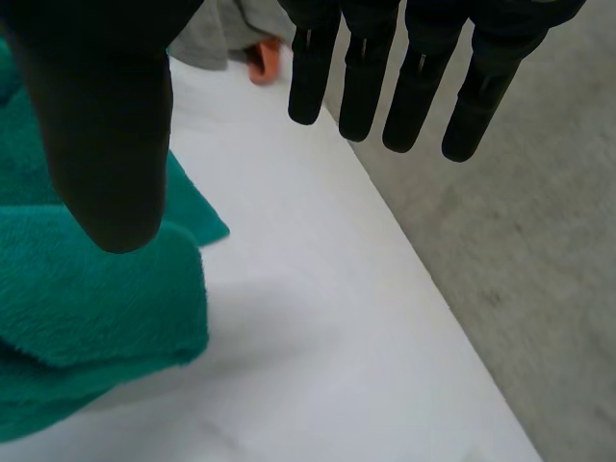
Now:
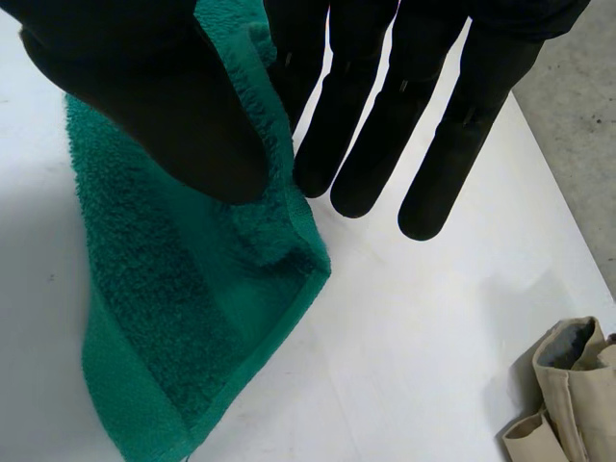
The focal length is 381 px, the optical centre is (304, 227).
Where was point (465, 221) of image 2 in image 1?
[376, 419]
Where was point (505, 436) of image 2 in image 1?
out of view
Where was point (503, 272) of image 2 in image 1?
out of view
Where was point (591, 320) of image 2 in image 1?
out of view
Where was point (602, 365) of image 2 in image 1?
out of view
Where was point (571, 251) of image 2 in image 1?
[494, 422]
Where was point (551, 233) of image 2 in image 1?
[471, 407]
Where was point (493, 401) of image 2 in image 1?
out of view
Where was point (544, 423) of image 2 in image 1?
out of view
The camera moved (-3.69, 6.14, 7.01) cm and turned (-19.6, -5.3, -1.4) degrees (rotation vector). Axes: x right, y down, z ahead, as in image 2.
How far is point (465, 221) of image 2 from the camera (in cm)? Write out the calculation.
Match in image 1: (376, 419)
Lens distortion: small
With the camera's turn undone = (376, 419) rotated by (19.6, 5.3, 1.4) degrees = (401, 279)
Parallax in x = 401 - 465 = -64 px
Pixels from centre = 401 - 304 = 97 px
Depth = (focal length · move right - pixels from centre · move ahead) / parallax = (381 · (-3.69) - 97 · 7.01) / (-64) = (-1405.89 - 679.97) / (-64) = -2085.86 / (-64) = 32.6 cm
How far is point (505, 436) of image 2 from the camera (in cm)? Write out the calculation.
Match in image 1: out of view, so can't triangulate
Depth ≈ 24.6 cm
